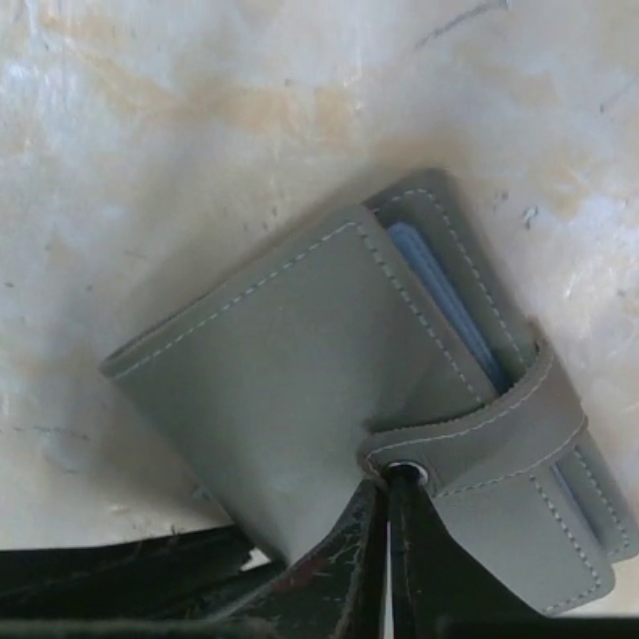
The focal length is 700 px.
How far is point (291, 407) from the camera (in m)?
0.149
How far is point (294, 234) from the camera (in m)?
0.141
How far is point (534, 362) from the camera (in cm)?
14.4
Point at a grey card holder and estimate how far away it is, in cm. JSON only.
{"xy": [357, 362], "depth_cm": 14.2}
